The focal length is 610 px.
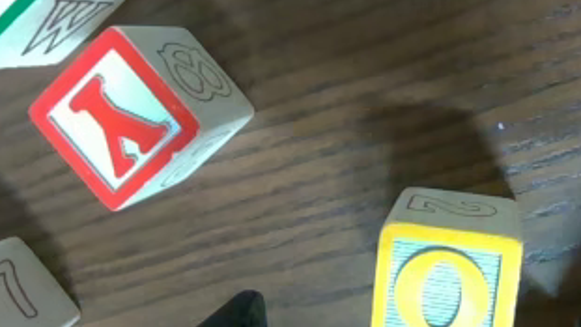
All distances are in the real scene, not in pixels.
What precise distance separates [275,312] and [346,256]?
0.085 ft

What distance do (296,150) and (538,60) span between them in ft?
0.214

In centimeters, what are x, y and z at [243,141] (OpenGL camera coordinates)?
(-1.1, 0.6, -16.4)

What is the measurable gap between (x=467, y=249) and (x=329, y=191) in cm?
4.8

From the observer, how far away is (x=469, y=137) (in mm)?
145

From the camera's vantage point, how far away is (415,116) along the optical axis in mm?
148

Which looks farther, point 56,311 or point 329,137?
point 56,311

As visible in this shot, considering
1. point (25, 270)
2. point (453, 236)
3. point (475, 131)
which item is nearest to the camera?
point (453, 236)

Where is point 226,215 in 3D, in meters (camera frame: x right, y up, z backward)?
(-0.016, -0.014, -0.169)

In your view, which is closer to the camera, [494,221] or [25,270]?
[494,221]

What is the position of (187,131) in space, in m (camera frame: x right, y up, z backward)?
(-0.021, 0.007, -0.134)

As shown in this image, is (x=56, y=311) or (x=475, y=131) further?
(x=56, y=311)

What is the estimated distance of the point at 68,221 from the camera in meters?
0.185

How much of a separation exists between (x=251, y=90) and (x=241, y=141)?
0.013m

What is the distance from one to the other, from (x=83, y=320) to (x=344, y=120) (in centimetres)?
9.6

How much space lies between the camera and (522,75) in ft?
0.452

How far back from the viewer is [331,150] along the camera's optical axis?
0.514ft

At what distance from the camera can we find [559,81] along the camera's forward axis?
5.32 inches

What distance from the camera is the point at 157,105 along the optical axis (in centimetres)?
13.5

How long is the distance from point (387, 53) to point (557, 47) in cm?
4.1

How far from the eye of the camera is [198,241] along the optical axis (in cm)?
17.4

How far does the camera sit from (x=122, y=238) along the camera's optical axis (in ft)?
0.593

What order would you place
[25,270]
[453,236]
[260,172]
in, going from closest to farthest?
[453,236] < [260,172] < [25,270]
